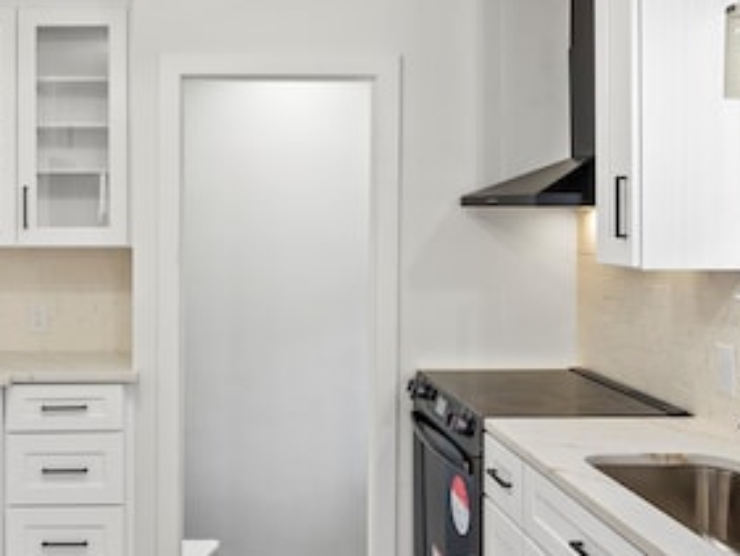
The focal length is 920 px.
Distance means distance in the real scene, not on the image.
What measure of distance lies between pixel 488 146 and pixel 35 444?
83.1 inches

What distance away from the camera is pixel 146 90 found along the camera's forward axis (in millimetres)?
3492

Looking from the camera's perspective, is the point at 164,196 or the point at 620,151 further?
the point at 164,196

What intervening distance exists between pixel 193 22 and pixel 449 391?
5.56 ft

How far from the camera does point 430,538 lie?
11.2 ft

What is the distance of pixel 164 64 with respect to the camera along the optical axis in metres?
3.49

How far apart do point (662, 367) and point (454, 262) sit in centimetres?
89

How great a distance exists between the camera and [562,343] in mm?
3843

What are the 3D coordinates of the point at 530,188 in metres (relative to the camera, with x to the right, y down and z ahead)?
(0.52, -0.30, 3.16)

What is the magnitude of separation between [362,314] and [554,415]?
176 cm

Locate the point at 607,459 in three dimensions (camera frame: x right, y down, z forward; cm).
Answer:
(57, 44, 245)

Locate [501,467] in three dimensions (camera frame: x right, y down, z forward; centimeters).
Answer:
(35, 52, 271)

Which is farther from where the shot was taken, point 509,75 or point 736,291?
point 509,75

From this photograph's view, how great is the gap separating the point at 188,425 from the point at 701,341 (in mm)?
2428

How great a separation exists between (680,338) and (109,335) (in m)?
2.30

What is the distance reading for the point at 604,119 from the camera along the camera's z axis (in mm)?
2881

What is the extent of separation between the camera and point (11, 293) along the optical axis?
3.92 meters

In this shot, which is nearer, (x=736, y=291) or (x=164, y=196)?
(x=736, y=291)

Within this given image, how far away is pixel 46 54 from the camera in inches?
144

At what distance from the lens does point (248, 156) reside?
4.41m

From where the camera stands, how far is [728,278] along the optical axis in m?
2.85
